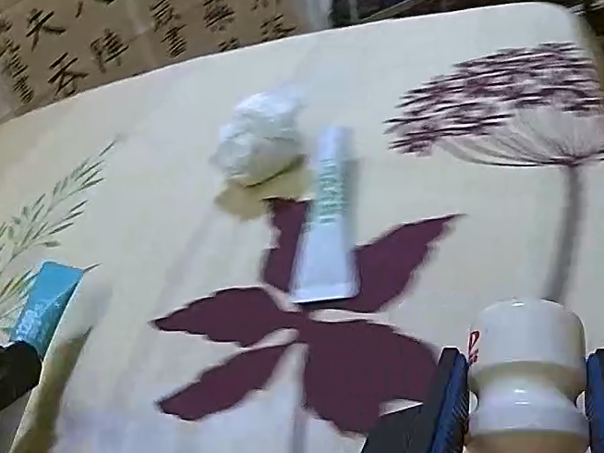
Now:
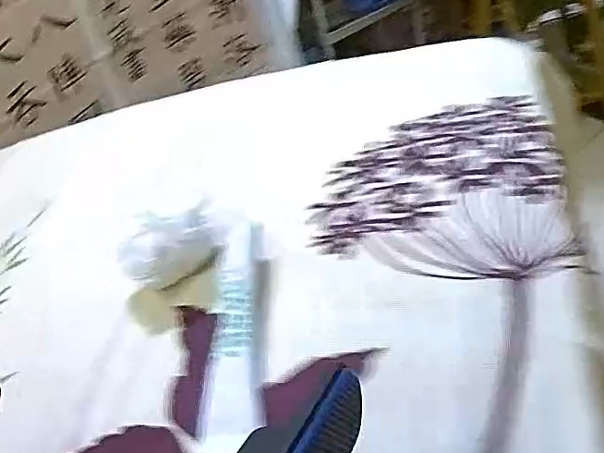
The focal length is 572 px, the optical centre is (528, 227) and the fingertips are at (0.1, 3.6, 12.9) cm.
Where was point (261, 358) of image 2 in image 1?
[352, 229]
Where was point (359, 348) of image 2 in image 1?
[440, 216]
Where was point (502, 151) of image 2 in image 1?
[553, 80]
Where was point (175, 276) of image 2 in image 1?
[263, 175]
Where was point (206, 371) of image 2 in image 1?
[298, 242]
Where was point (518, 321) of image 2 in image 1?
[574, 193]
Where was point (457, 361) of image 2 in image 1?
[524, 221]
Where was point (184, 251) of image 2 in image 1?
[276, 150]
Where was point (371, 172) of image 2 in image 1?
[440, 96]
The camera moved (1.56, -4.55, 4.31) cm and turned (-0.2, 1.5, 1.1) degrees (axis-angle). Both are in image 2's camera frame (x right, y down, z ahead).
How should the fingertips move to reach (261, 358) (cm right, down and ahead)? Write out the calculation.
In image 1: (352, 229)
Lens distortion: too large to triangulate
Depth by eye ≈ 18.4 cm
Right of the camera ≈ -9.5 cm
Down from the camera ≈ 4.7 cm
Offset = (right, down, depth) − fingertips = (-9.5, 4.7, 18.4) − (0.1, 3.6, 12.9) = (-9.6, 1.1, 5.5) cm
If I closed now, would that point be between the fingertips? no
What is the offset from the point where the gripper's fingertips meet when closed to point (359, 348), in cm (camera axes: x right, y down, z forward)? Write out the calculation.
In image 1: (440, 216)
Lens distortion: small
With the camera's turn undone = (440, 216) rotated by (0.2, -1.5, -1.1) degrees = (424, 216)
Shift in y = 216 − 348 = -132 px
Pixels from centre = 216 − 227 = -11 px
Depth = (focal length × move down − pixels from centre × move ahead) ÷ shift = (572 × (-4.55) − (-11) × 4.31) ÷ (-132) = (-2602.6 − (-47.41)) ÷ (-132) = -2555.19 ÷ (-132) = 19.4 cm
Right of the camera ≈ -6.0 cm
Down from the camera ≈ 4.3 cm
Offset = (right, down, depth) − fingertips = (-6.0, 4.3, 19.4) − (0.1, 3.6, 12.9) = (-6.1, 0.7, 6.5) cm
If I closed now, would that point be between the fingertips? no
